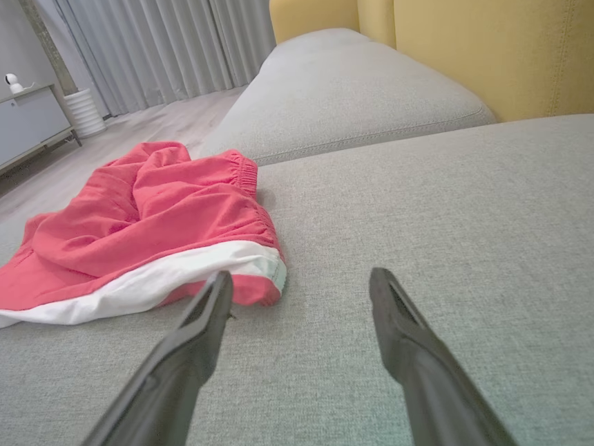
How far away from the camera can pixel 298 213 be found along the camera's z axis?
28.7 centimetres

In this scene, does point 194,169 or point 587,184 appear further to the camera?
point 194,169

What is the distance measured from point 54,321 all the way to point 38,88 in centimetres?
300.8

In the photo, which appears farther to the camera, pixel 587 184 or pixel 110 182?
pixel 110 182

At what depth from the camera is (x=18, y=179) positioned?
2.362m

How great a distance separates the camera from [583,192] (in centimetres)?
24.0

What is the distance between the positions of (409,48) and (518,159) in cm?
106.6

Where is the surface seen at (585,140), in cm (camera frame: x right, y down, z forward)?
(26.7, -7.6, 31.5)

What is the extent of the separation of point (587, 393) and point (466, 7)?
775 millimetres

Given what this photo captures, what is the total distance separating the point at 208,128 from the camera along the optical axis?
2354 mm

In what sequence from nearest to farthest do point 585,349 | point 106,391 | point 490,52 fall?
point 585,349, point 106,391, point 490,52

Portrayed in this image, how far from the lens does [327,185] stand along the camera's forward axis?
32.3 centimetres

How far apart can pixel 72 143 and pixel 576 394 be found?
11.961 ft

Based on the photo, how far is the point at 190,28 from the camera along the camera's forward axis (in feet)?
11.079

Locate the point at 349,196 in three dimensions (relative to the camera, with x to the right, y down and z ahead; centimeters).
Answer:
(4.5, -2.3, 29.6)

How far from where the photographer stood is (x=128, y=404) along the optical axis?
62 millimetres

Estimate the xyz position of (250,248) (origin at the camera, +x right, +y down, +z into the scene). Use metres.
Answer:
(-0.027, 0.015, 0.194)

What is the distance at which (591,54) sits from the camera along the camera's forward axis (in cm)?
45.2

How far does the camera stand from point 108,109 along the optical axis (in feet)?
12.428

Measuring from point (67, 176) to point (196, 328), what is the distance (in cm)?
248.5

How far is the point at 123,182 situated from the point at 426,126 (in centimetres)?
46.1

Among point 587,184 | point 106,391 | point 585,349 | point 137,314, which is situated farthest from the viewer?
point 587,184
